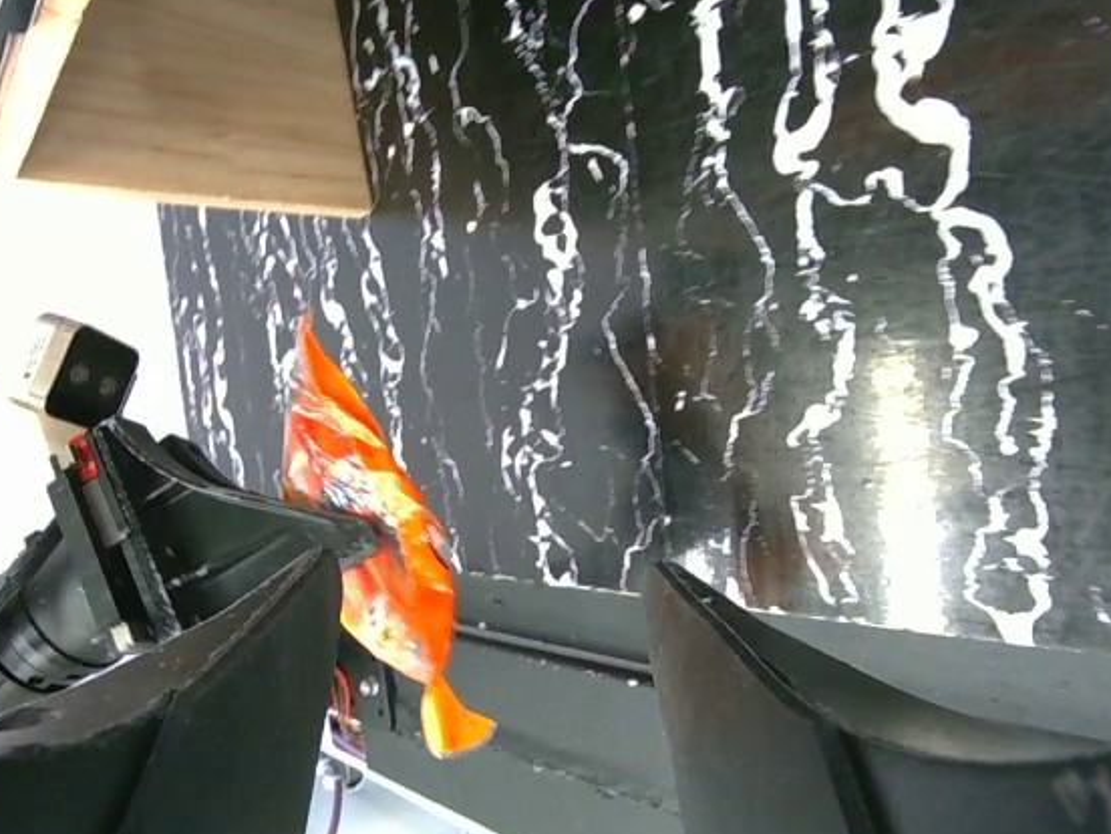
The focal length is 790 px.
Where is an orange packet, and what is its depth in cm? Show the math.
Pixel: (339, 466)
Edge pixels: (296, 365), (472, 747)
Apparent size = √((472 − 296)² + (747 − 365)²) = 421 px
Actual size ≈ 16.5 cm
Depth = focal length × actual size / apparent size = 790 × 16.5 / 421 = 31.0 cm
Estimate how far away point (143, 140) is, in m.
0.41
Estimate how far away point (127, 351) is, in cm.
34.9
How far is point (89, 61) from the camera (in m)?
0.39
